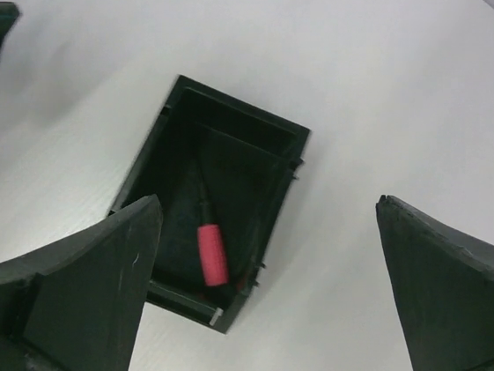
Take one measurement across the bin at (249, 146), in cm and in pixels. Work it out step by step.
Physical size ≈ 18.6 cm
Edge pixels: (159, 305), (245, 103)
Apparent size = sqrt((245 - 159)^2 + (305 - 103)^2) = 220 px
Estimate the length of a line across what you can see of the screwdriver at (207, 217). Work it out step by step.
Physical size ≈ 11.2 cm
Edge pixels: (199, 164), (217, 285)
Apparent size = sqrt((217 - 199)^2 + (285 - 164)^2) = 122 px
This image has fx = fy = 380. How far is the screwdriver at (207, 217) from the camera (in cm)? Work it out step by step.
Distance from the camera = focal length * physical size / apparent size = 380 * 11.2 / 122 = 34.9 cm
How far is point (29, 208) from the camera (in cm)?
33.9
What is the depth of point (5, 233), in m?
0.33
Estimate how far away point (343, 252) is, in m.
0.38
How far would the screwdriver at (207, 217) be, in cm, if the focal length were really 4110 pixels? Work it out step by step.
Distance from the camera = focal length * physical size / apparent size = 4110 * 11.2 / 122 = 377.3 cm
